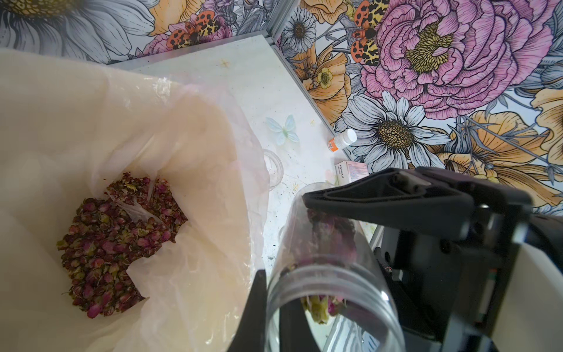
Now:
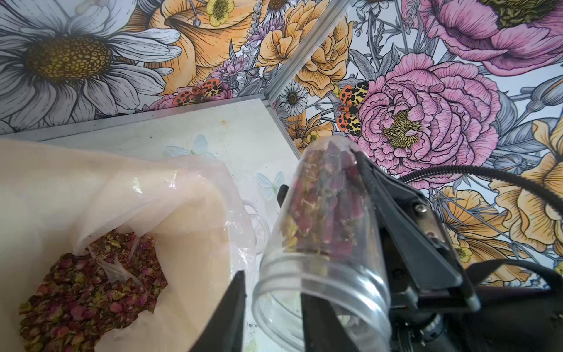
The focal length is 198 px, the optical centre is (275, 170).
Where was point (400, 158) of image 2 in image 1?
[425, 85]
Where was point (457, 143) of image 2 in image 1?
[497, 55]
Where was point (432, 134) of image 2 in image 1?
[467, 49]
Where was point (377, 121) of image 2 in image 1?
[398, 43]
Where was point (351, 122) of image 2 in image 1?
[368, 50]
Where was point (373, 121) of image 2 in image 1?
[394, 43]
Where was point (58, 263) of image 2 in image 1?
[82, 207]
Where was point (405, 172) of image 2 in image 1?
[430, 101]
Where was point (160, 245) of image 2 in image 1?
[174, 185]
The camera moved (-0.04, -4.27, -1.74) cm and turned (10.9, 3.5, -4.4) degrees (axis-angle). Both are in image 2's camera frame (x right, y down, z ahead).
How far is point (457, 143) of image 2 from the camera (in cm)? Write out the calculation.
In image 1: (497, 55)
Lens distortion: small, but non-square pixels can throw off triangulation
Depth by eye: about 50.4 cm
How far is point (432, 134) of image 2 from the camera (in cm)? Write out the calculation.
In image 1: (467, 49)
Lens distortion: small, but non-square pixels can throw off triangulation
Depth by eye: about 52.8 cm
